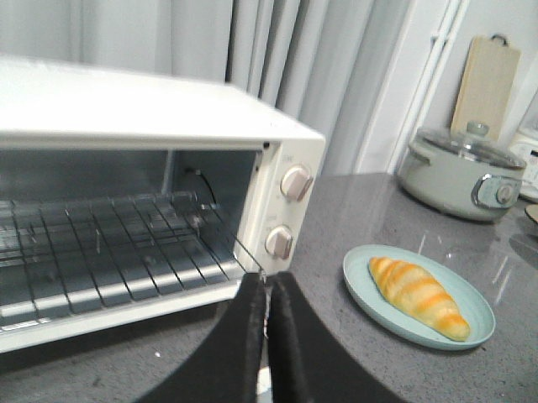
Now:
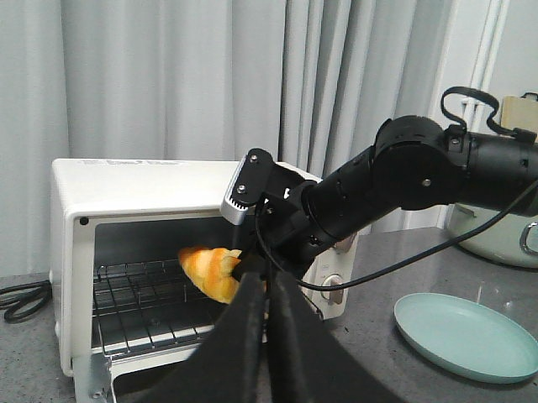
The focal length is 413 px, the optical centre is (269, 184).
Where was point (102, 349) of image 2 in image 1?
out of view
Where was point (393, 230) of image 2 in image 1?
[344, 174]
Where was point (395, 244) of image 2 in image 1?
[345, 190]
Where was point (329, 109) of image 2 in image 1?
[288, 28]
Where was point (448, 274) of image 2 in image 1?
[397, 224]
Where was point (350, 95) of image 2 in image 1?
[315, 13]
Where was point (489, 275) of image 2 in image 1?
[437, 227]
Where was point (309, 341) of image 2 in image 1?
on the gripper
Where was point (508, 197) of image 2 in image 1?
moved
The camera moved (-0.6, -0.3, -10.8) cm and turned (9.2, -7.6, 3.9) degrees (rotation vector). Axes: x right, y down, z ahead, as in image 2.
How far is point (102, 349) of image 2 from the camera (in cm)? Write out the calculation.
Same point in image 1: out of view, so can't triangulate
Depth by eye ≈ 43.3 cm
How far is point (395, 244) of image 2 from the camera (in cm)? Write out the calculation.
Same point in image 1: (345, 190)
Lens distortion: small
Without the rotation = (345, 190) rotated by (-9.2, 7.6, -3.9) degrees = (408, 251)
Disparity in x = 408 − 395 = 13 px
Pixels from centre = 408 − 269 = 139 px
Depth = (focal length × move right − pixels from centre × move ahead) ÷ disparity = (413 × (-0.6) − 139 × (-10.8)) ÷ 13 = (-247.8 − (-1501.2)) ÷ 13 = 1253.4 ÷ 13 = 96.4 cm
